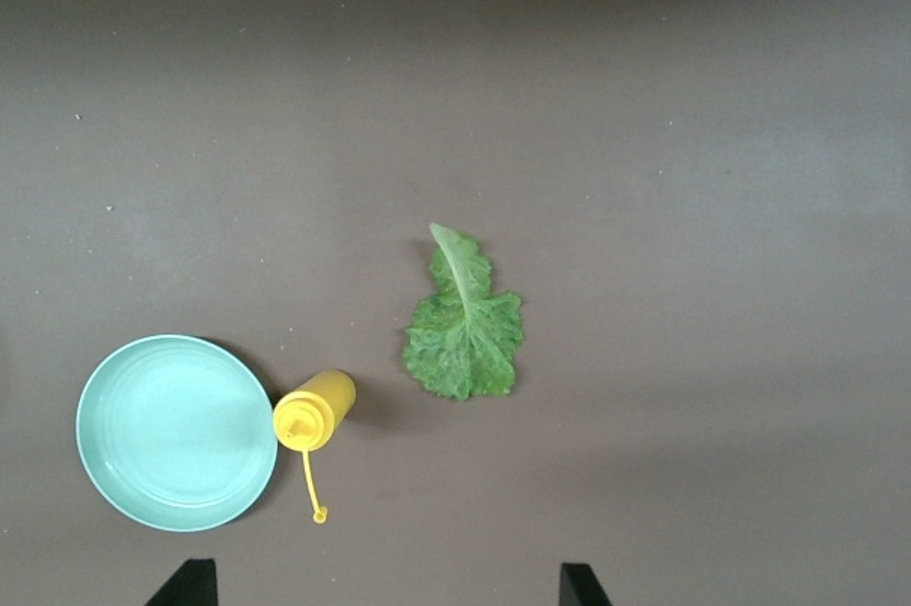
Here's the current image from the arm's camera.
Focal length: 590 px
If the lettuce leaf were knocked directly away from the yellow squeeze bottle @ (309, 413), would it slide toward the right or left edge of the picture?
right

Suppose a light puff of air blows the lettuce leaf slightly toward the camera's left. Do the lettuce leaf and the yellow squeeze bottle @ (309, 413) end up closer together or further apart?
closer together

